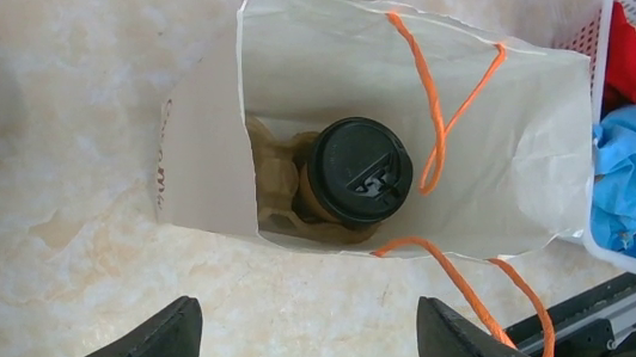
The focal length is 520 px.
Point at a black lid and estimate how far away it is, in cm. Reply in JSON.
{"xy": [360, 161], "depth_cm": 41.2}
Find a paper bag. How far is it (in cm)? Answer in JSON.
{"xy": [307, 66], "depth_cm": 35.5}
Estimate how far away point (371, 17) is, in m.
0.265
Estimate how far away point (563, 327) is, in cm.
68.4
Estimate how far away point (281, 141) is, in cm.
48.7
